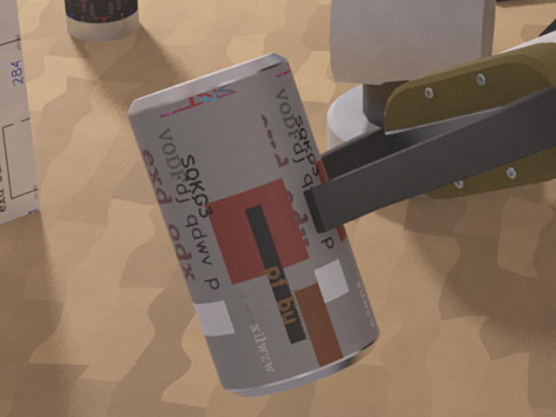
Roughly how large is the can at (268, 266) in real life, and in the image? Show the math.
Real size ≈ 12.2 cm
Edge pixels: (203, 75), (308, 383)
Size in pixels = √((308 - 203)² + (383 - 75)²) = 325 px
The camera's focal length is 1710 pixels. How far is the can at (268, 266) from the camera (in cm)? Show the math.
Distance from the camera = focal length × real size / size in pixels = 1710 × 12.2 / 325 = 64.2 cm
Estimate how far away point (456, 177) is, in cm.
66.5
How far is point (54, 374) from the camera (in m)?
0.92
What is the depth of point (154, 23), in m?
1.32
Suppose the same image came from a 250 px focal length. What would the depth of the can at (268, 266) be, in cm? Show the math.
Distance from the camera = focal length × real size / size in pixels = 250 × 12.2 / 325 = 9.4 cm
